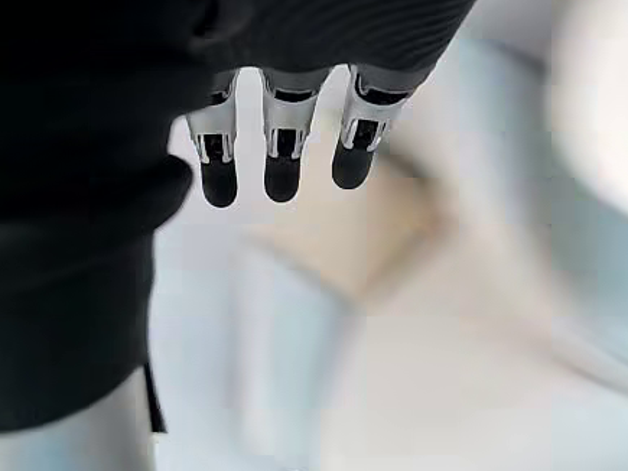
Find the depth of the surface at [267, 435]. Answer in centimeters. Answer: about 90.4 cm
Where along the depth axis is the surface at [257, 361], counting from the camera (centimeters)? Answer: about 94.3 cm
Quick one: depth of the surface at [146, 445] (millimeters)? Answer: about 73 mm
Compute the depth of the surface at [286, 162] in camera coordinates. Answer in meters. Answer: about 0.154 m
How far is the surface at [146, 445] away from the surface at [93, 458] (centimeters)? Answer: about 1.1 cm
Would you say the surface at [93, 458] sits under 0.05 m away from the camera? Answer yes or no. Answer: no
